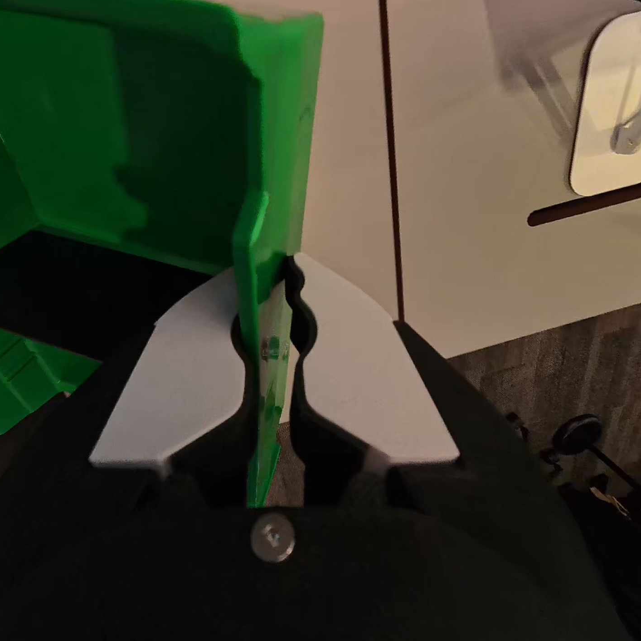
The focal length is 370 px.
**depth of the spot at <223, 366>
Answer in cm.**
Around 8.2 centimeters.

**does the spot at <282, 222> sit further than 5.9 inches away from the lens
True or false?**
False.

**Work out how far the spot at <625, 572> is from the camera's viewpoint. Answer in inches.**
Around 47.7 inches.

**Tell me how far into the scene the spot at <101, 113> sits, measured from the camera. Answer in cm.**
Around 15.0 centimeters.

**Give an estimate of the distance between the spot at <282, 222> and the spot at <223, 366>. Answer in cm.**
Around 5.1 centimeters.

